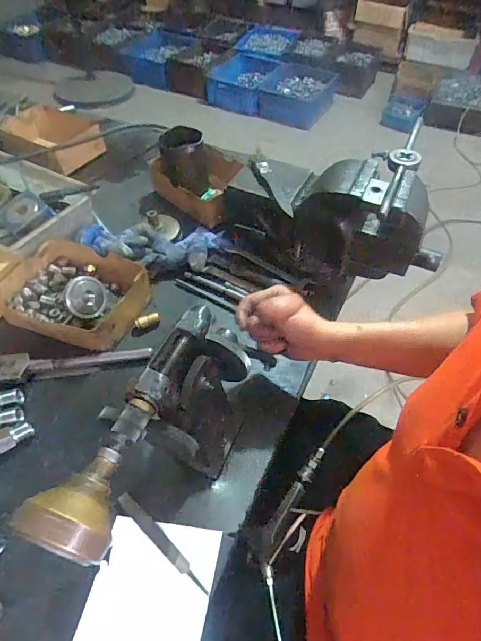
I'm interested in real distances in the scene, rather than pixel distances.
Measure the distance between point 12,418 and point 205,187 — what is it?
1.662 feet

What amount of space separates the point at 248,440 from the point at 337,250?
323 millimetres

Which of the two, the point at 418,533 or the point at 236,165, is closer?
the point at 418,533

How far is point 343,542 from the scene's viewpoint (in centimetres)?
39.1

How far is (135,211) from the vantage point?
0.802 metres

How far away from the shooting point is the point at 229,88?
7.911 ft

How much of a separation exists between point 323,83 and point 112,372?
2.604 m

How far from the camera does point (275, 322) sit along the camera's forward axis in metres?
0.454

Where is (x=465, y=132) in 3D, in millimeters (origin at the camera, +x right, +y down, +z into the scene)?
(1311, -1088, 2261)

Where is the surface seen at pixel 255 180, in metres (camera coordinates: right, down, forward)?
(0.025, -0.209, 0.617)

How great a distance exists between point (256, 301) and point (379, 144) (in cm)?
246.3

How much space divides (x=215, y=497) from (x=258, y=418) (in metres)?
0.103

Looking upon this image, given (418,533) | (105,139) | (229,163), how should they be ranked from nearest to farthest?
(418,533) < (229,163) < (105,139)

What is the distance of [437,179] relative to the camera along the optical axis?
196.9 centimetres

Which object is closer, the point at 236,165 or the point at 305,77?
the point at 236,165

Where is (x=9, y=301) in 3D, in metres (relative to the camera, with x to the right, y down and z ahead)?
(-0.307, -0.025, 0.588)

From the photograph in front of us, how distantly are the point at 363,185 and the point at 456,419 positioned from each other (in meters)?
0.402

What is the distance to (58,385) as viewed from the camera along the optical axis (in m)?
0.541

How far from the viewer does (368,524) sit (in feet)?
1.079

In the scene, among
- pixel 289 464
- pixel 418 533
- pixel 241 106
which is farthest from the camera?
pixel 241 106

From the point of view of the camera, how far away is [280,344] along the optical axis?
46.5 centimetres

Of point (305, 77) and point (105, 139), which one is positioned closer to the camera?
point (105, 139)

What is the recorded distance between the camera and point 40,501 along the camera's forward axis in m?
0.262
